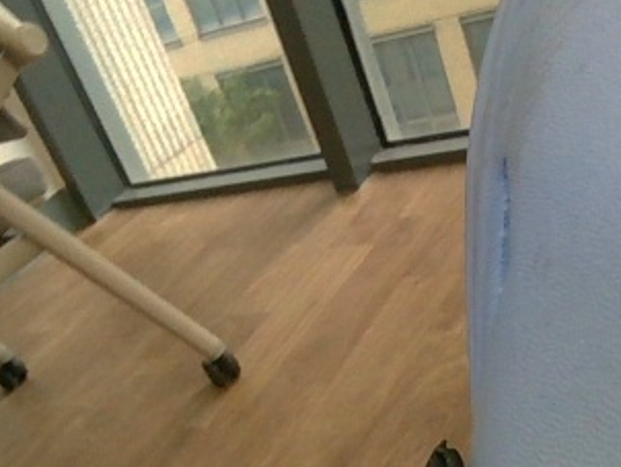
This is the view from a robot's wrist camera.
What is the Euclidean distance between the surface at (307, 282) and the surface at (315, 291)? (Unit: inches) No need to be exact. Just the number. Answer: 2
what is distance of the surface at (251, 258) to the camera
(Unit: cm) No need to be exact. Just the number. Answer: 171
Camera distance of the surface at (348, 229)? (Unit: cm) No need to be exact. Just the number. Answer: 168
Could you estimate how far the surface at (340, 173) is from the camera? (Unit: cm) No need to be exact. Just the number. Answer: 178
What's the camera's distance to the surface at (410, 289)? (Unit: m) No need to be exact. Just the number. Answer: 1.35
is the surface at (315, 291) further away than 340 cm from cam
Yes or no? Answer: no
